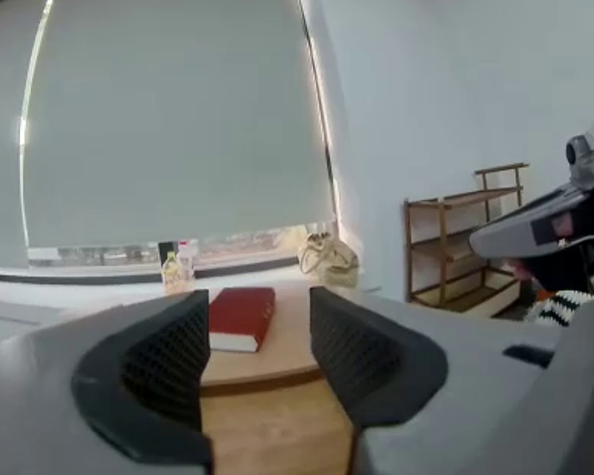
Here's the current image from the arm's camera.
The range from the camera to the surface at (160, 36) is 780 mm.
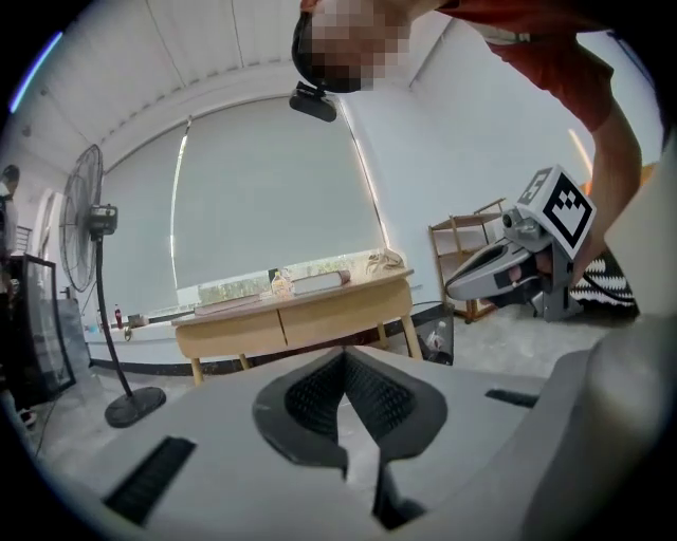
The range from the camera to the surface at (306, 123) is 1113 mm.
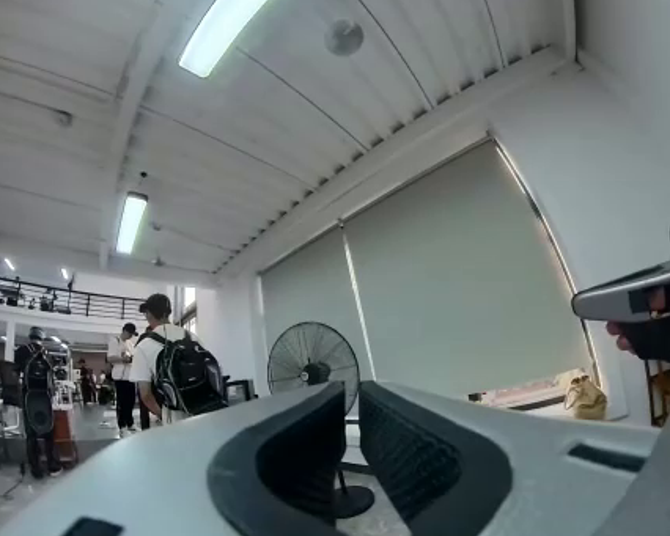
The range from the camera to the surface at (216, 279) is 4215 mm.
